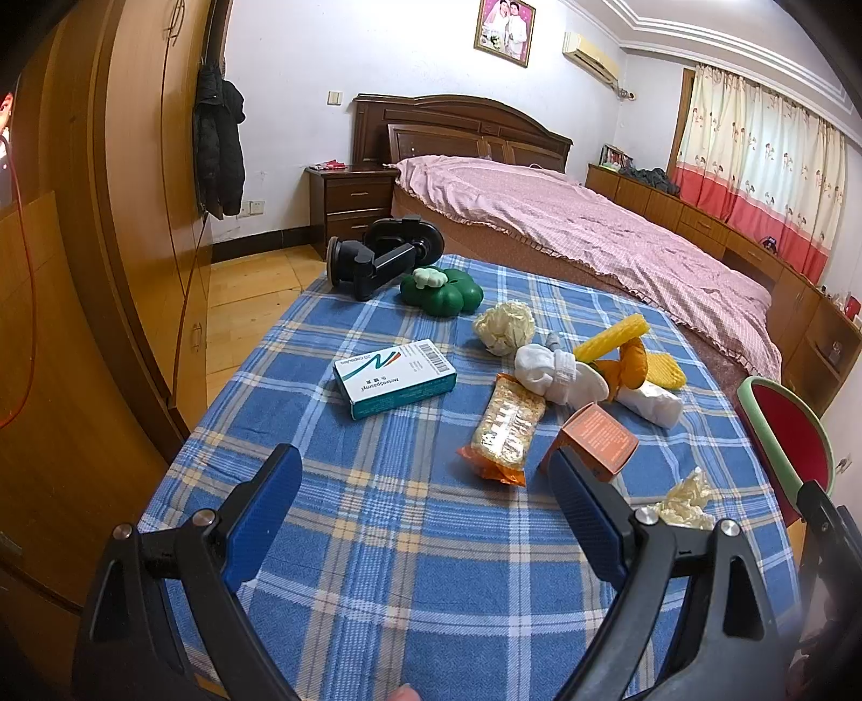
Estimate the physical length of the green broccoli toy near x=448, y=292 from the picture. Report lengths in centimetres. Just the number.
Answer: 9.6
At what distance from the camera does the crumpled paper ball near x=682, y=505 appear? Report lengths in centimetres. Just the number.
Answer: 15.6
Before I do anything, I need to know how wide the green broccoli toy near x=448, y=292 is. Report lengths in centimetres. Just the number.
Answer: 5.3
